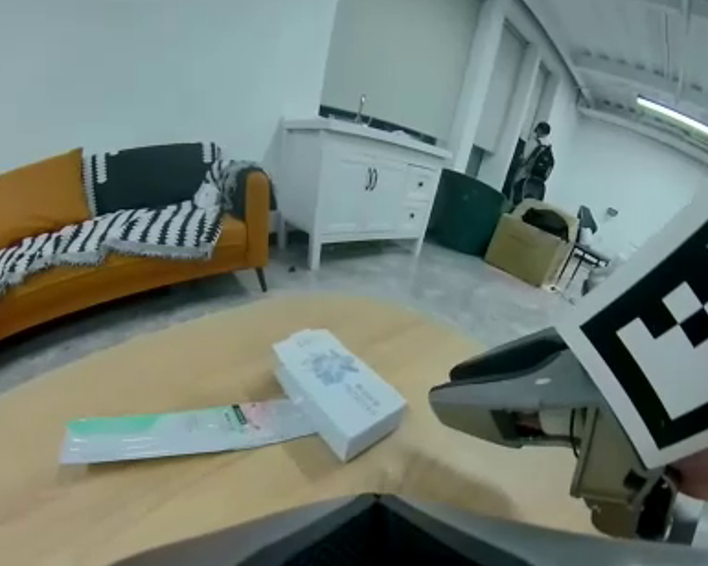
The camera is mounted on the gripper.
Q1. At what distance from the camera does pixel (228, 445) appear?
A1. 183 millimeters

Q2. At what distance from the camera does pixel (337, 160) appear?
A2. 1485 millimeters

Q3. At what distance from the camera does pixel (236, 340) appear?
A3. 308 millimeters

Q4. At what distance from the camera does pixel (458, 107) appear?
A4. 2630 millimeters

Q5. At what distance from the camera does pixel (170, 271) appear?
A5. 996 millimeters

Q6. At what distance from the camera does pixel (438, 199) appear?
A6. 2570 millimeters

